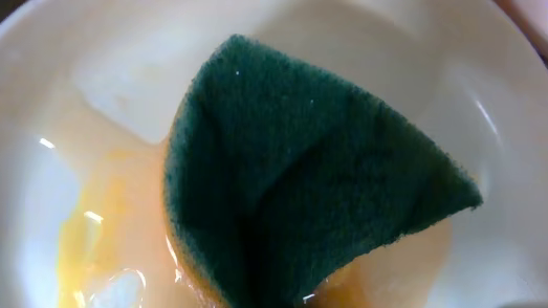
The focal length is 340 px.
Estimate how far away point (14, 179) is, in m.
0.082
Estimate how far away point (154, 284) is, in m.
0.093
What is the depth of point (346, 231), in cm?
10.4
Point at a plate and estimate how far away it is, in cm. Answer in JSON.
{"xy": [438, 53], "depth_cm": 10.1}
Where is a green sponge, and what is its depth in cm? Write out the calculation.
Location: (307, 177)
Endpoints: (191, 269), (378, 99)
Apparent size = √((378 − 191)² + (269 − 99)²) = 253 px
Actual size ≈ 7.2 cm
Depth = focal length × actual size / apparent size = 340 × 7.2 / 253 = 9.7 cm
